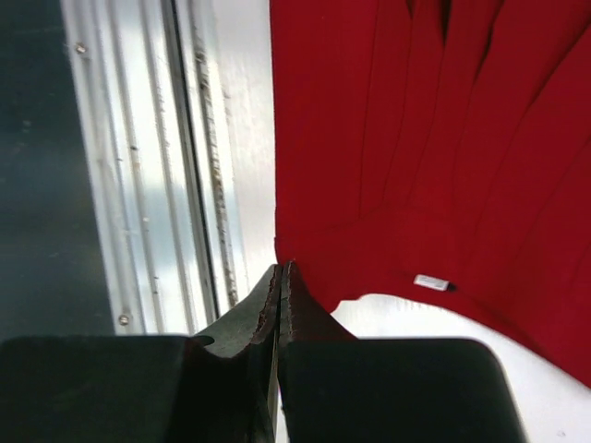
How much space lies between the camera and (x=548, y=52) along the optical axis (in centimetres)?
23.9

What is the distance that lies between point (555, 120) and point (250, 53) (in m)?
0.228

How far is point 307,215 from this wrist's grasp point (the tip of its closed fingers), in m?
0.139

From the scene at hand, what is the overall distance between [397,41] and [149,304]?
0.294 metres

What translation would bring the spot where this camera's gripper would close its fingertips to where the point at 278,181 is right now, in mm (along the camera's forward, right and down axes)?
(140, -10, -53)

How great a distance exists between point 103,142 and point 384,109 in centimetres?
23.8

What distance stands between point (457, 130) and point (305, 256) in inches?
5.74

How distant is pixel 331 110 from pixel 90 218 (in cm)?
23.0

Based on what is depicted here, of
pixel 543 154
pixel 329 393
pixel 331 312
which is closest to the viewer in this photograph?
pixel 329 393

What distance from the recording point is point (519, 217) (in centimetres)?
25.5

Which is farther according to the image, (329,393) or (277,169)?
(277,169)

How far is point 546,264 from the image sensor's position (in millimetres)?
252

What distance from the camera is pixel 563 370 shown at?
267 millimetres

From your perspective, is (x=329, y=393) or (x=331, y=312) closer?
(x=329, y=393)

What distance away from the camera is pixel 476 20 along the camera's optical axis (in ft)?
0.811

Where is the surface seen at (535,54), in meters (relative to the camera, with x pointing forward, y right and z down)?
(0.242, 0.159, -0.113)

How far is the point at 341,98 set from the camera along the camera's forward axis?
270mm

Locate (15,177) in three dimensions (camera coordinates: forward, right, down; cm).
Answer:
(33.2, -25.9, -4.3)

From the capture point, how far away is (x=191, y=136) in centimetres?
30.7

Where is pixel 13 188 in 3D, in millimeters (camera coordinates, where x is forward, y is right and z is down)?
(333, -262, -33)

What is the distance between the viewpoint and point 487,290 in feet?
0.883

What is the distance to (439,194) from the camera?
27.0 centimetres

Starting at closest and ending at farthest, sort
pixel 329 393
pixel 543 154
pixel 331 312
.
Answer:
pixel 329 393 < pixel 543 154 < pixel 331 312

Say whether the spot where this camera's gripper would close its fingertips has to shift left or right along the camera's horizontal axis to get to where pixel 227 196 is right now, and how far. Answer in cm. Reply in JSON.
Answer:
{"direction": "left", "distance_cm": 5.3}

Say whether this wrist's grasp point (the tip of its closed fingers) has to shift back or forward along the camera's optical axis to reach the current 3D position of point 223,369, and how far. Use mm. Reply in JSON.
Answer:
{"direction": "back", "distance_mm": 105}

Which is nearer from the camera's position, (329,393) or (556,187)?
(329,393)

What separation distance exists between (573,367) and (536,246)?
0.311 ft
